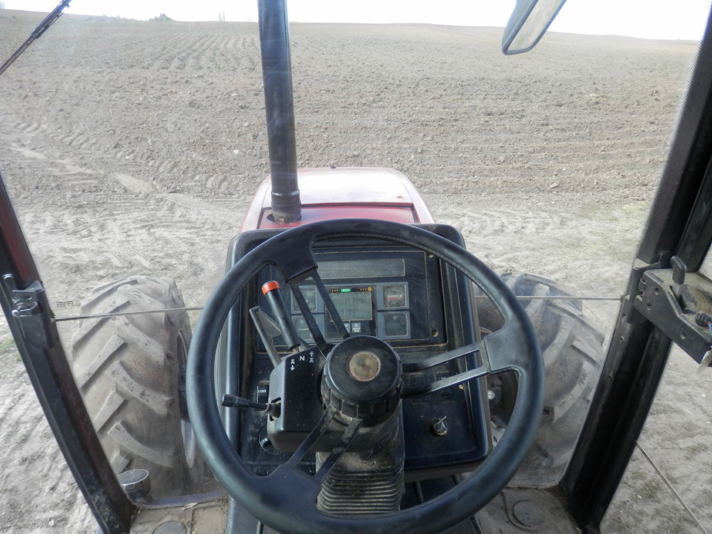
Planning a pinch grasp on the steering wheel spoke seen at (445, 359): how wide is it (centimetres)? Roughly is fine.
Probably around 4 cm.
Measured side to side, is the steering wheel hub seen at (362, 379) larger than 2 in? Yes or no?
yes
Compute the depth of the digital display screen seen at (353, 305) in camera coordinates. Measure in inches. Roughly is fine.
The digital display screen seen at (353, 305) sits about 45 in away.
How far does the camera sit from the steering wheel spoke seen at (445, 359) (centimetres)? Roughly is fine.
The camera is 86 cm from the steering wheel spoke seen at (445, 359).
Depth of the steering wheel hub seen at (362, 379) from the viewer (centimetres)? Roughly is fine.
The depth is 78 cm.
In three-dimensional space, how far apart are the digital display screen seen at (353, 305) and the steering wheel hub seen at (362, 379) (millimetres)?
Estimated: 364 mm.
